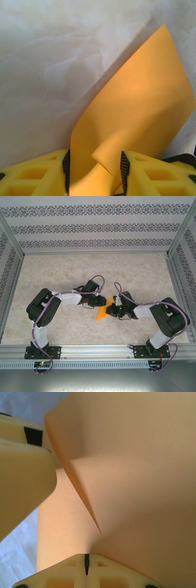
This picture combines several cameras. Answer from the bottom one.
In which direction and by how much should the end effector translate sideways to align with the paper near (163, 473)?
(A) right: 24 mm
(B) left: 24 mm
A
up or down, end-effector frame, gripper line to the paper near (163, 473), how far
(A) up: 52 mm
(B) down: 52 mm
A
